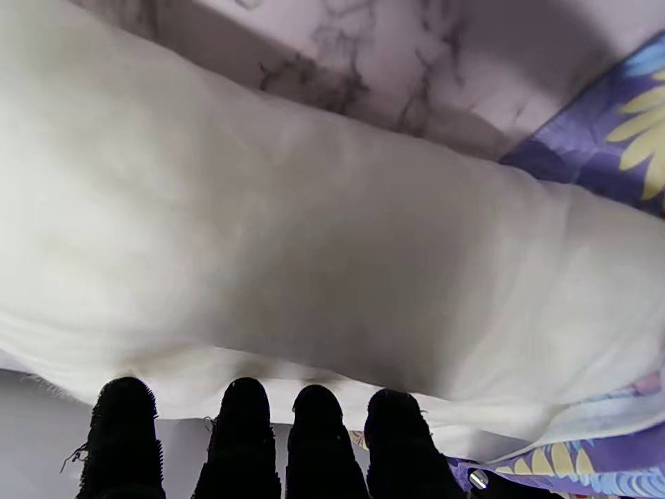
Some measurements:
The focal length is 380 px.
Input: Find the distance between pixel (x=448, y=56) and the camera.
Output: About 13.7 centimetres
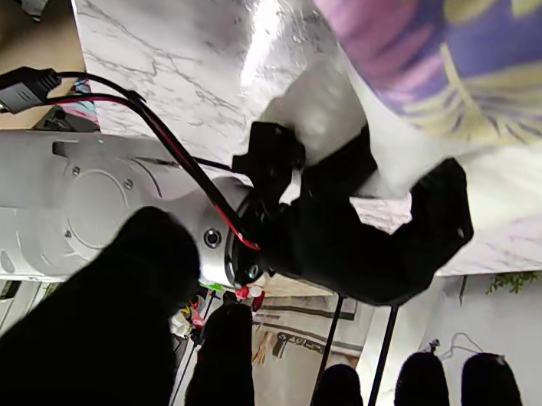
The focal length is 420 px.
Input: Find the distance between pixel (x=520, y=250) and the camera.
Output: About 58.1 centimetres
